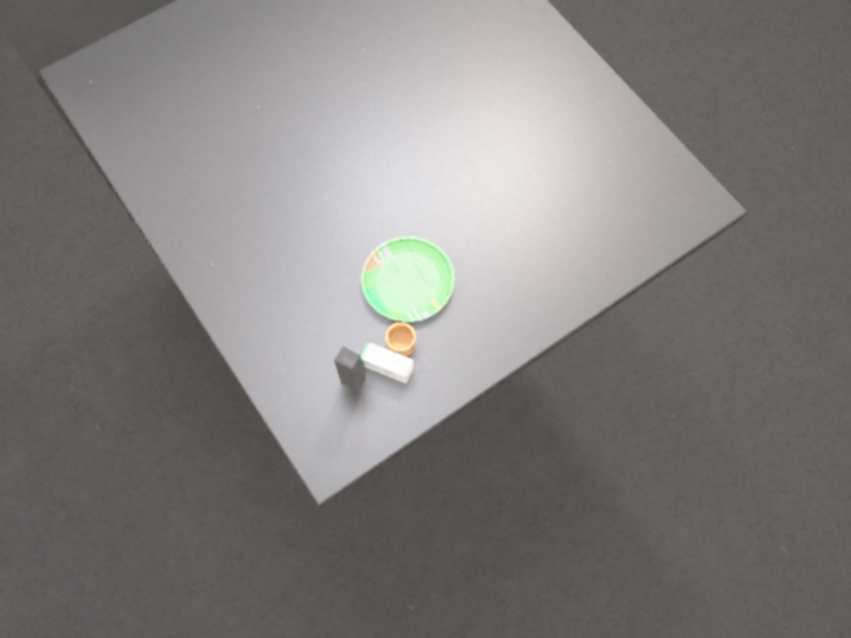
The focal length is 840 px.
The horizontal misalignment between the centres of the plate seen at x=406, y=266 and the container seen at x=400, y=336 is 9.5 centimetres.
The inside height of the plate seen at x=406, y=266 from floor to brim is 0.9 centimetres.
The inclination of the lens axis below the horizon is 69°.
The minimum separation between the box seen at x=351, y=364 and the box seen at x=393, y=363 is 1.4 centimetres.
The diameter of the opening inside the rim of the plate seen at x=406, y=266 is 12.4 centimetres.
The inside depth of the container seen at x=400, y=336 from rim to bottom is 2.4 centimetres.
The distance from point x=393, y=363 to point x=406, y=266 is 16.0 centimetres.
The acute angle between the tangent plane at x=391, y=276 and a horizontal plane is 0°.
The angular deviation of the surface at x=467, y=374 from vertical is 90°.
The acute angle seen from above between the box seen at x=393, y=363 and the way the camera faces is 68°.
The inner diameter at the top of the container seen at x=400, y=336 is 3.5 centimetres.
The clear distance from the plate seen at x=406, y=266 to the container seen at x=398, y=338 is 0.9 centimetres.
